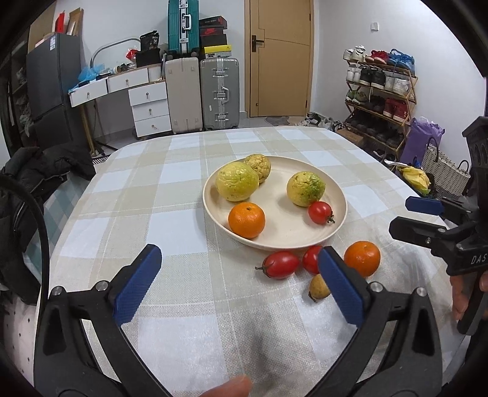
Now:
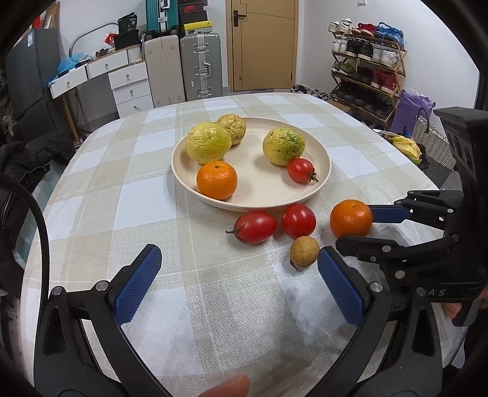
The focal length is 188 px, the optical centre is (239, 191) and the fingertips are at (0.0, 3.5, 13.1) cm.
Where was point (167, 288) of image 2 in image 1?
[200, 314]
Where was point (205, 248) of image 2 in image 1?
[234, 281]
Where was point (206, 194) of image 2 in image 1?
[237, 233]
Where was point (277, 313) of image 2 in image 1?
[296, 337]
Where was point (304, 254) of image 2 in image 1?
[322, 289]
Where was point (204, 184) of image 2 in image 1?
[236, 223]
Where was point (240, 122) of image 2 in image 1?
[266, 163]
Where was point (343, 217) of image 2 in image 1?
[355, 257]
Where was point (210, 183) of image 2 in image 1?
[242, 223]
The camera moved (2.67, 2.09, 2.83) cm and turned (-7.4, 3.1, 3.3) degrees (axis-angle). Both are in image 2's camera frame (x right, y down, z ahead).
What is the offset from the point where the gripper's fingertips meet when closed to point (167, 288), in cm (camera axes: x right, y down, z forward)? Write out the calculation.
In image 1: (200, 314)
Lens distortion: too large to triangulate
Depth by eye ≈ 16.6 cm
Right of the camera ≈ -7.5 cm
Down from the camera ≈ 10.0 cm
From the fingertips = (right, down, depth) − fingertips = (-7.5, 10.0, 16.6) − (0.0, 3.5, 13.1) = (-7.5, 6.5, 3.5) cm
Is that point where the fingertips would close? no
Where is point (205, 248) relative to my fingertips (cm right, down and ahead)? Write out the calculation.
In image 1: (234, 281)
Lens distortion: too large to triangulate
Depth by eye ≈ 20.3 cm
Right of the camera ≈ -3.9 cm
Down from the camera ≈ 6.4 cm
From the fingertips = (right, down, depth) − fingertips = (-3.9, 6.4, 20.3) − (0.0, 3.5, 13.1) = (-3.9, 2.9, 7.2) cm
Is that point where the fingertips would close? no
